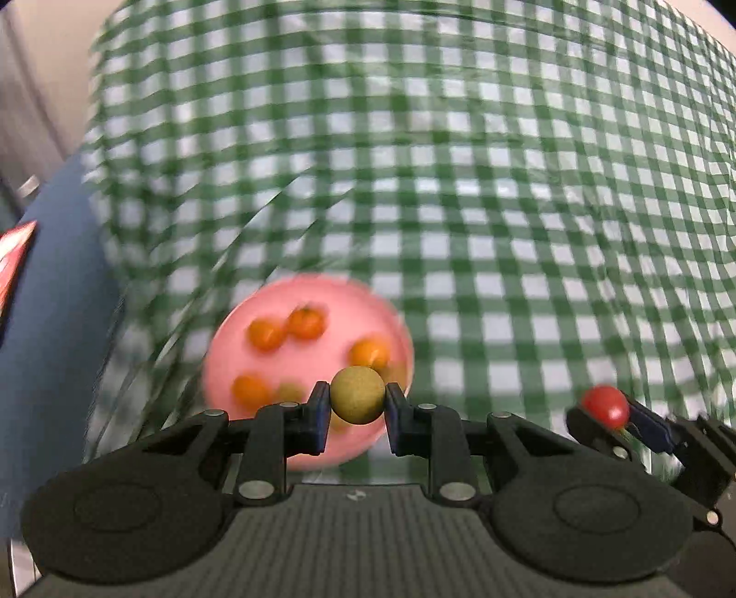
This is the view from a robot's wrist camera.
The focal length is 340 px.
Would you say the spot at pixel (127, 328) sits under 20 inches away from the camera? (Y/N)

Y

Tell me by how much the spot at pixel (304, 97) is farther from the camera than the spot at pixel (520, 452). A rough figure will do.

Roughly 15 inches

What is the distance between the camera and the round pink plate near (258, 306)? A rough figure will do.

Roughly 14 inches

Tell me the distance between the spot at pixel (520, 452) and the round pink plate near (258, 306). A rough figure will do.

Roughly 13 inches

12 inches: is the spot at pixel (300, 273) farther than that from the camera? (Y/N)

Y

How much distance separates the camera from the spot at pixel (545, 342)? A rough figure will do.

Roughly 13 inches

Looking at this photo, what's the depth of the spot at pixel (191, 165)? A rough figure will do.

Roughly 17 inches

